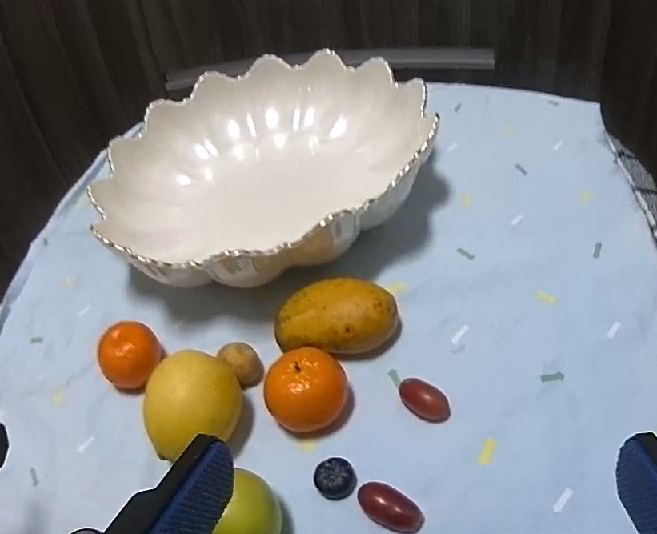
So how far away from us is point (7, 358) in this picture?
34.7 cm or so.
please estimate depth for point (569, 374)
It's about 25.3 cm away.
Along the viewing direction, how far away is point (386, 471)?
Its depth is about 24.0 cm.
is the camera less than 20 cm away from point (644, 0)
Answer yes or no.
No.
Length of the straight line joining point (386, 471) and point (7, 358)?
Looks like 32.4 cm.
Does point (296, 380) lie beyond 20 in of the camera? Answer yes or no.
No.
